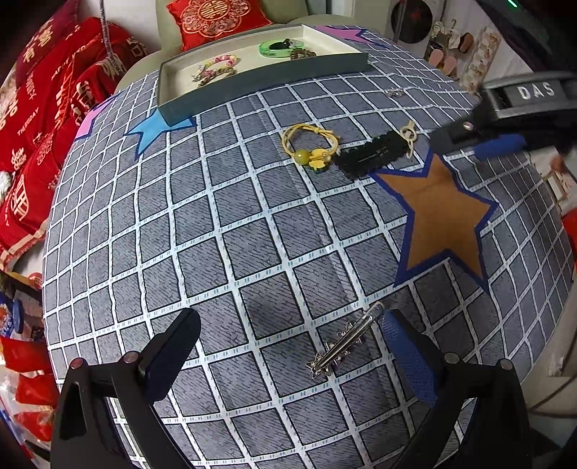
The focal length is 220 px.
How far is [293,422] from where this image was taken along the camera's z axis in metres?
0.114

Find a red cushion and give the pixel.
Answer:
(214, 18)

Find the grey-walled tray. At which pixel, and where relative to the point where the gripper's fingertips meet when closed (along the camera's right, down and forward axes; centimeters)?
(260, 77), offset (-3.7, -23.6, 7.7)

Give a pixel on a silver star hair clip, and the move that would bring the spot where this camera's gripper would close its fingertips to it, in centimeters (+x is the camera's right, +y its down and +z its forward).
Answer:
(343, 341), offset (3.3, 2.6, 0.0)

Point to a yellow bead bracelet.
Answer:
(308, 145)

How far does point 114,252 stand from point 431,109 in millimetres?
406

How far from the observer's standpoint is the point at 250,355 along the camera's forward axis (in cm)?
13.2

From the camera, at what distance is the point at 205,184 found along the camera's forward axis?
0.178m

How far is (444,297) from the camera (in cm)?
13.7

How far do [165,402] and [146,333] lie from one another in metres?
0.057

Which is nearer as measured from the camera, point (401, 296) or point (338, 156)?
point (401, 296)

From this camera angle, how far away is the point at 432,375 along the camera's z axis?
55mm

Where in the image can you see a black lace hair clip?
(371, 154)

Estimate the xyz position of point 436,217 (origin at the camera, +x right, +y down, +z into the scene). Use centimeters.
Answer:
(12.4, -2.5, 15.8)

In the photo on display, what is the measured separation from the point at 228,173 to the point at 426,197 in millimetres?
174

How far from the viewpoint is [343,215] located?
16.1cm

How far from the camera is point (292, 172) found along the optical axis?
17.7 cm

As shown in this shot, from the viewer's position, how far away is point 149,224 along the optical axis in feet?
0.551

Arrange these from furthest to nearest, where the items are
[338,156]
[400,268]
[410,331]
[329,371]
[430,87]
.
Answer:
1. [430,87]
2. [338,156]
3. [400,268]
4. [329,371]
5. [410,331]

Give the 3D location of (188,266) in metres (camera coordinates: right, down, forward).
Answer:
(-0.076, 0.015, 0.153)

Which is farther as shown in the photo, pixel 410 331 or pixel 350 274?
pixel 350 274

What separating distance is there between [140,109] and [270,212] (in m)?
0.309
